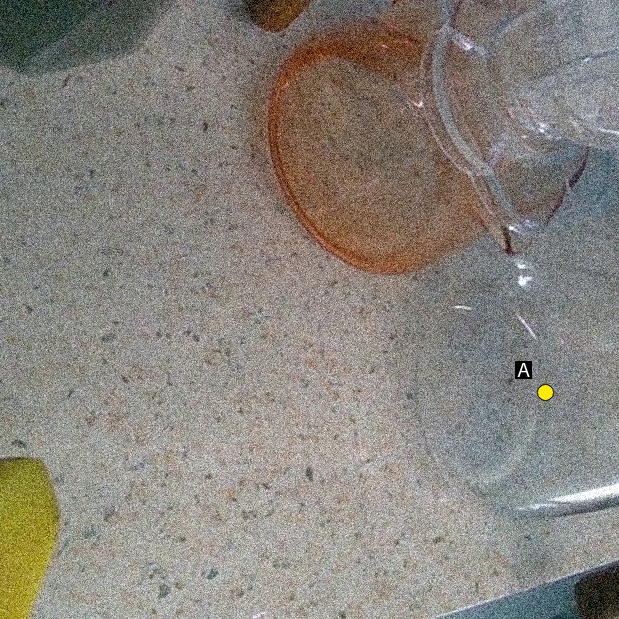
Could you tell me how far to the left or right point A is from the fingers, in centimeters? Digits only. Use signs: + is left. -8.5
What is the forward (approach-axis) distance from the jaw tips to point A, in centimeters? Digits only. 21.1
